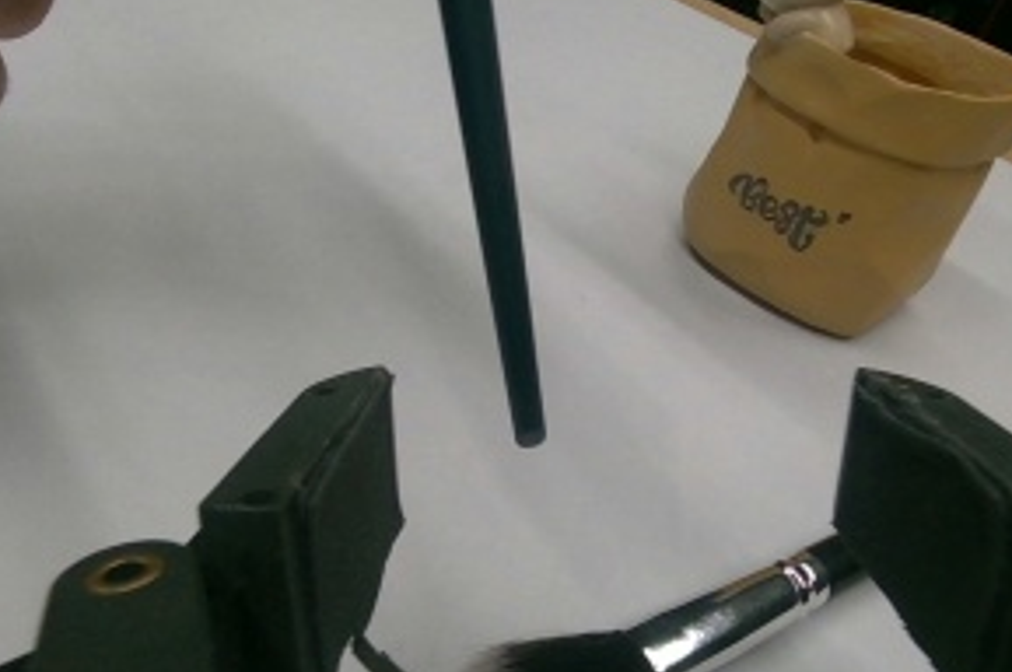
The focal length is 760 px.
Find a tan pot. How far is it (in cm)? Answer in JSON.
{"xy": [849, 159], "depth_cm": 20.3}
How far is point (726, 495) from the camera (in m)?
0.183
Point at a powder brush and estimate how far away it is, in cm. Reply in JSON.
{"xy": [642, 659], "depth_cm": 13.3}
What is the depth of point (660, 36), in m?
0.429
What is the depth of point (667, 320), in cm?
23.1
